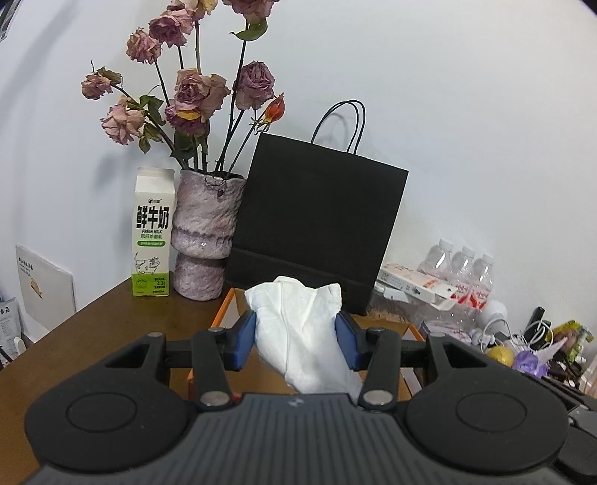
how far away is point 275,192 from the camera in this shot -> around 45 centimeters
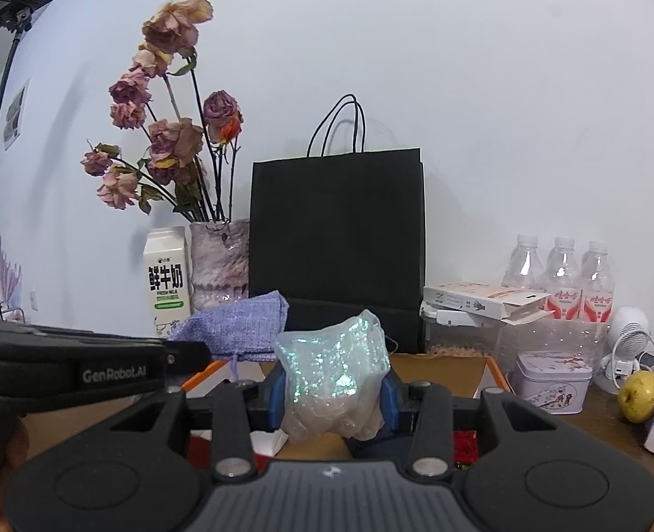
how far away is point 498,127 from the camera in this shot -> around 44 centimeters
